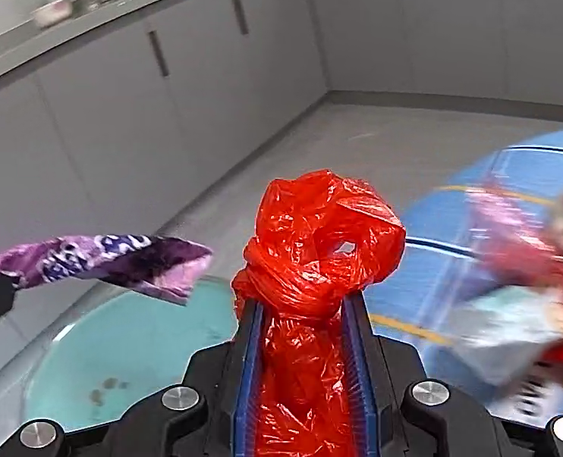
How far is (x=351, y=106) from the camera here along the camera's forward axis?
80.21 inches

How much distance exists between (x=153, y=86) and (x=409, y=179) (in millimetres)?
874

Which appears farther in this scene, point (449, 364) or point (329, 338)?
point (449, 364)

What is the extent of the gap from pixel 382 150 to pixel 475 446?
170.1cm

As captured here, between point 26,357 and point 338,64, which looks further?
point 338,64

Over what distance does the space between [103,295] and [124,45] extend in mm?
746

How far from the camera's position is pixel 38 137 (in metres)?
1.07

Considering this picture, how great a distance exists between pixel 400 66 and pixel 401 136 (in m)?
0.32

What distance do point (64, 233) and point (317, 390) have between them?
1250 mm

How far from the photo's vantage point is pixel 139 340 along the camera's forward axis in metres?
0.43

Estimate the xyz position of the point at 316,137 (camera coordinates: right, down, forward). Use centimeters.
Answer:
(14.1, -37.2, 189.3)

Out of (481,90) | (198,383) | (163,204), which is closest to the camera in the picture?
(198,383)

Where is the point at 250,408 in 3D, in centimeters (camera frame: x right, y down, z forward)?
(-0.6, 3.5, 8.7)

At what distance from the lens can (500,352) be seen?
210mm

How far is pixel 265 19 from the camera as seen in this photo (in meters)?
1.66

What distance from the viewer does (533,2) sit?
1312 mm

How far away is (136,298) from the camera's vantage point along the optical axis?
41.1 centimetres

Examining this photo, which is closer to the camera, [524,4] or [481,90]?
[524,4]

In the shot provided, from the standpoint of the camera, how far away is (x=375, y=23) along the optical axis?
5.699 feet

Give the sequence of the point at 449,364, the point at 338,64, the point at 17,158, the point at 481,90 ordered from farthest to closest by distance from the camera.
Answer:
the point at 338,64, the point at 481,90, the point at 17,158, the point at 449,364

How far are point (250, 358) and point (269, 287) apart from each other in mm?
25

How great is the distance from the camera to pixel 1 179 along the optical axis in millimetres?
1018

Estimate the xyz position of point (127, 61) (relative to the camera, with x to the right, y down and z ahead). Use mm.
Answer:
(-446, -475, 1239)
